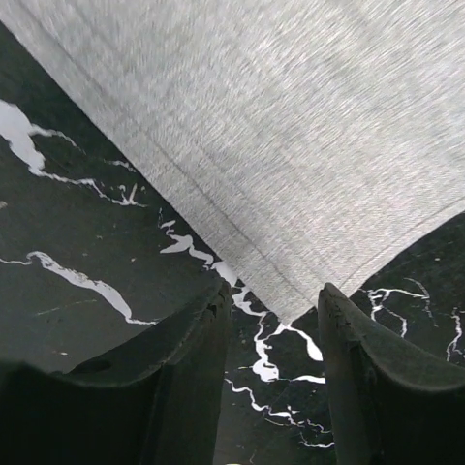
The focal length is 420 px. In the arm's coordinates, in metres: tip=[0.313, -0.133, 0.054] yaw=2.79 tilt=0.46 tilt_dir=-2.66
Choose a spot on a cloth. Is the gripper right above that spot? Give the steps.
Cloth: at (319, 120)
Where the gripper would land: (248, 240)
Offset right in the image ≈ 0.028 m
Offset up in the image ≈ 0.048 m
Image right, in the arm's axes = (cos(yaw), sin(yaw)) = (cos(2.79), sin(2.79)) = (-0.939, 0.344)
Image up, in the arm's axes = (-sin(yaw), cos(yaw)) = (-0.344, -0.939)
Move = offset right × image right + offset up × image up = 0.028 × (-0.939, 0.344) + 0.048 × (-0.344, -0.939) = (-0.043, -0.035) m
Goal = tip + move = (0.313, -0.133) + (-0.043, -0.035) = (0.270, -0.168) m
Distance to move = √((-0.043)² + (-0.035)²) = 0.055 m
Lined up (within 0.02 m)? 0.055 ≥ 0.02, so no
